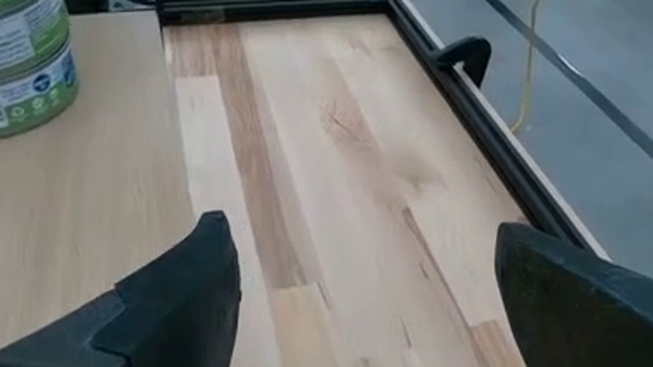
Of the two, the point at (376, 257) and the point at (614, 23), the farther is the point at (614, 23).
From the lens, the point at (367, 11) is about 0.711 metres away.
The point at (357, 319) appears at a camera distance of 0.390 metres.
